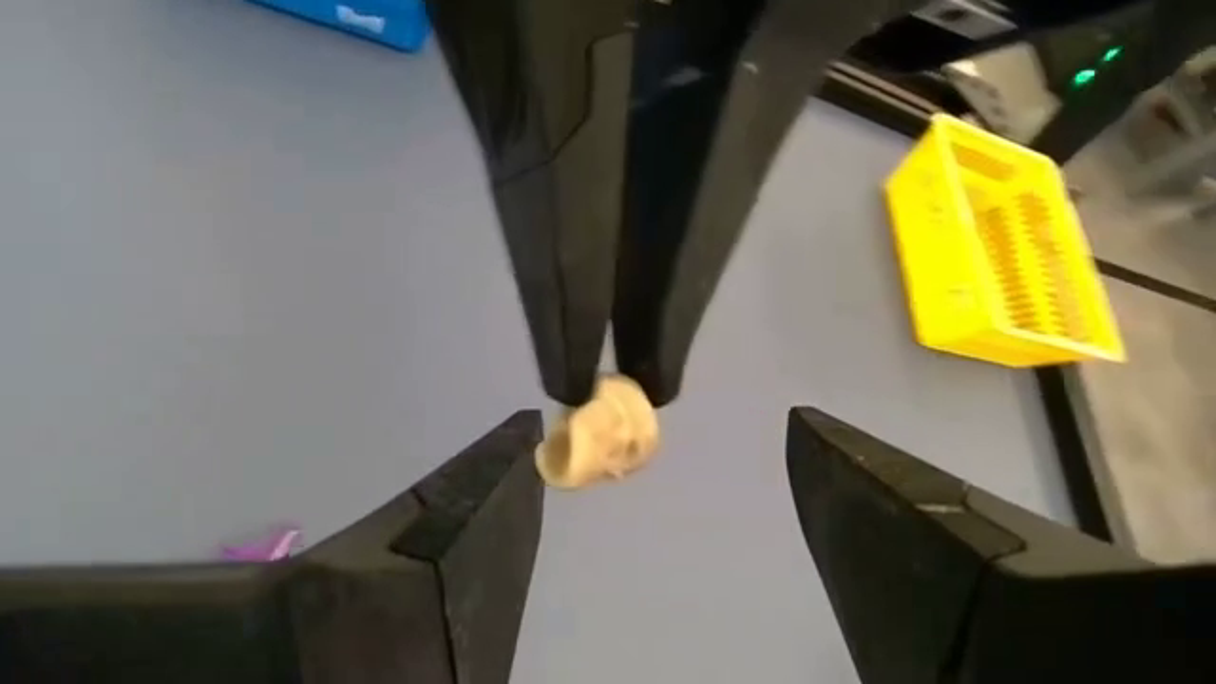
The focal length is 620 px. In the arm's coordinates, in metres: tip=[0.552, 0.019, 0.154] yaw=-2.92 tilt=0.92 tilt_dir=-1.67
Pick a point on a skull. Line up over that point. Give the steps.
Skull: at (599, 434)
Going straight down, the gripper lands at: (484, 565)
Offset right in the image ≈ -0.018 m (as if seen from straight overhead; perspective puts the point's pixel right of the landing spot)
Offset up in the image ≈ -0.004 m
Image right, in the arm's axes = (cos(yaw), sin(yaw)) = (cos(-2.92), sin(-2.92)) = (-0.976, -0.220)
Image up, in the arm's axes = (-sin(yaw), cos(yaw)) = (0.220, -0.976)
Move = offset right * image right + offset up * image up = -0.018 * (-0.976, -0.220) + (-0.004) * (0.220, -0.976) = (0.017, 0.008) m
Goal = tip + move = (0.552, 0.019) + (0.017, 0.008) = (0.569, 0.027) m
Distance to move = sqrt(0.017^2 + 0.008^2) = 0.019 m
Already lined up (within 0.02 m)? 0.019 < 0.02, so yes
